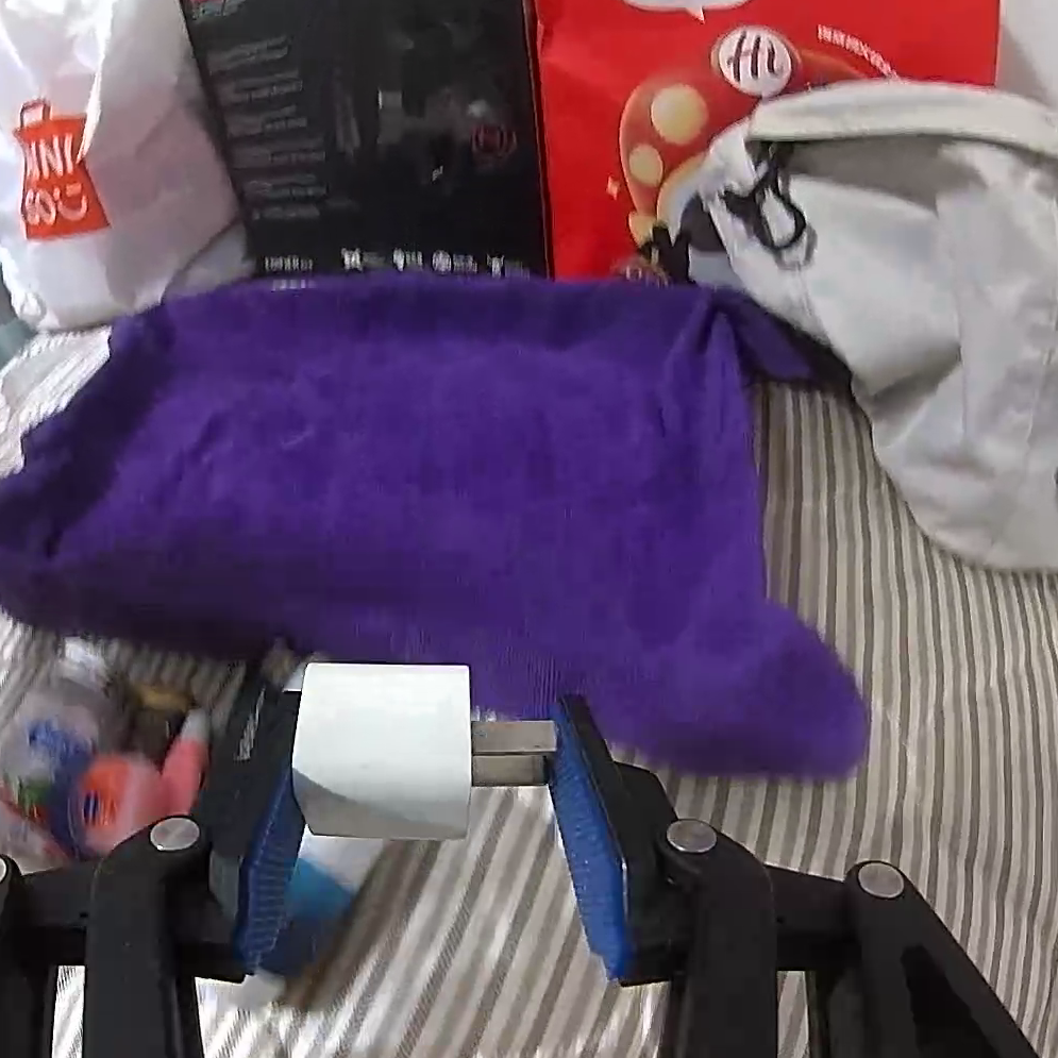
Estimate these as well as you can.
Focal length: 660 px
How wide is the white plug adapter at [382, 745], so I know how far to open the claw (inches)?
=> 1.1 inches.
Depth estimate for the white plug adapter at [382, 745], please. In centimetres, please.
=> 9.8 centimetres.
